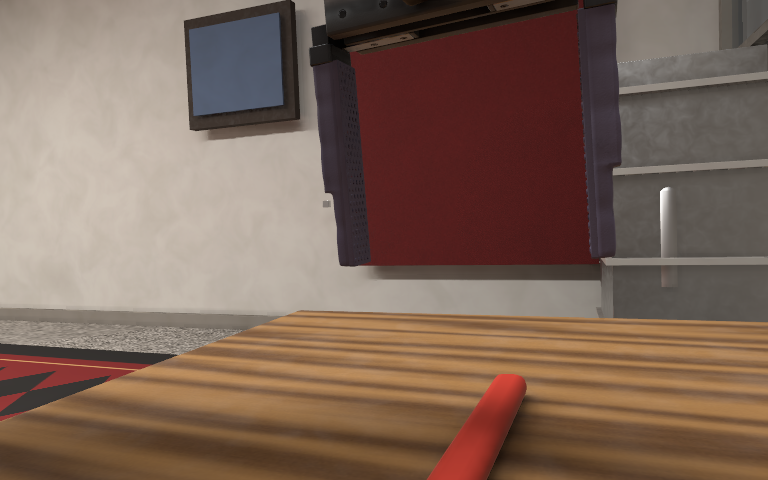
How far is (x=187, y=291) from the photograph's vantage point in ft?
15.238

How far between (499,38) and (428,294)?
185.9 cm

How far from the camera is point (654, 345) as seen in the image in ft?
1.757

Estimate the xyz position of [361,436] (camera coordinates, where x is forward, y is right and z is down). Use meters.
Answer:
(0.340, -0.015, 0.128)

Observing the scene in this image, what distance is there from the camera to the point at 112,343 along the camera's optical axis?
4089 millimetres

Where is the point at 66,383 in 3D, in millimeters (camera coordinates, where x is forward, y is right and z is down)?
(3008, -1835, 829)

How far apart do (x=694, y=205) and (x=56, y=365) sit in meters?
3.808

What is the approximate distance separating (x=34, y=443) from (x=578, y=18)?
0.419 metres

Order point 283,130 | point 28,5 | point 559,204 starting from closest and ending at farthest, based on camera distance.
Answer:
1. point 559,204
2. point 283,130
3. point 28,5

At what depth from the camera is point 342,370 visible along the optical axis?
490 millimetres

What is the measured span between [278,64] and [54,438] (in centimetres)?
397.6

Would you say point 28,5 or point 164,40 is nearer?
point 164,40

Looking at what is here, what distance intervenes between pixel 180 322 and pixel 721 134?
421.2 cm

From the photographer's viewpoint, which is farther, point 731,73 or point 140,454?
point 731,73

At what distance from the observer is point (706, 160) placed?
2221 mm

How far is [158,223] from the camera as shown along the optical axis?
15.460 feet

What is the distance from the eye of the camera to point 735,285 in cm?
220.9

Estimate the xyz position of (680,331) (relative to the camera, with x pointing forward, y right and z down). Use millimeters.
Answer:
(591, 337, 104)

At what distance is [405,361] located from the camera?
51.2 centimetres

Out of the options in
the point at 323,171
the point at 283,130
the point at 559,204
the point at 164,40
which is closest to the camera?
the point at 323,171

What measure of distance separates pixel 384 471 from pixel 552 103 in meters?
3.444

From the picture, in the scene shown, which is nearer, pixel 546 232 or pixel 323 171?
pixel 323 171

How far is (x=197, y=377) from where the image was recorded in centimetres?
48.5
